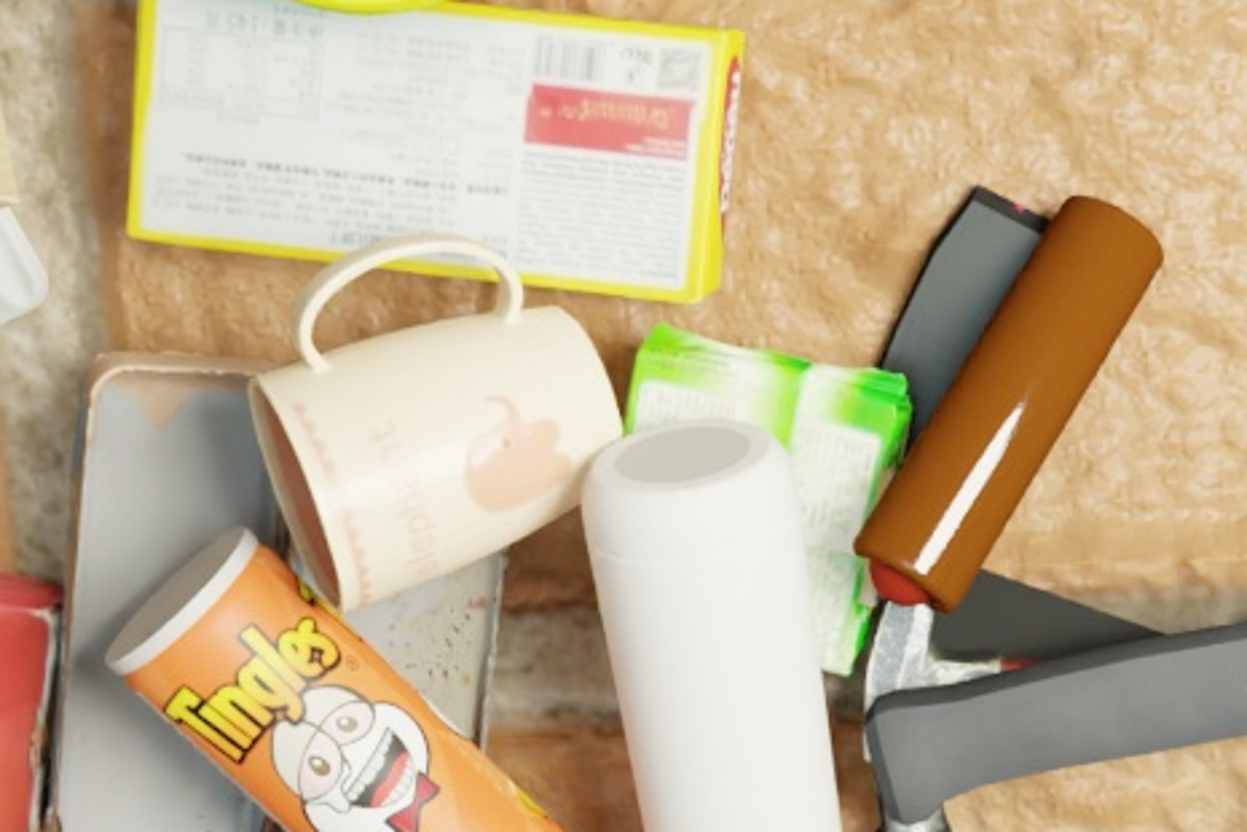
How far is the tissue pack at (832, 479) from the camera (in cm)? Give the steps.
Edge pixels: (890, 372), (828, 675)
Real size ≈ 10.6 cm
Size in pixels = sqrt((890 - 828)^2 + (675 - 372)^2) = 309 px
Focal length ≈ 2460 px
Distance = focal length * real size / size in pixels = 2460 * 10.6 / 309 = 84.4 cm
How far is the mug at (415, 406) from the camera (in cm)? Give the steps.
Edge pixels: (270, 476), (596, 346)
Real size ≈ 11.4 cm
Size in pixels = sqrt((596 - 270)^2 + (476 - 346)^2) = 351 px
Distance = focal length * real size / size in pixels = 2460 * 11.4 / 351 = 79.9 cm
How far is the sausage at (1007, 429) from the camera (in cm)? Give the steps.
Edge pixels: (1123, 208), (889, 600)
Real size ≈ 15.1 cm
Size in pixels = sqrt((1123 - 889)^2 + (600 - 208)^2) = 457 px
Distance = focal length * real size / size in pixels = 2460 * 15.1 / 457 = 81.3 cm
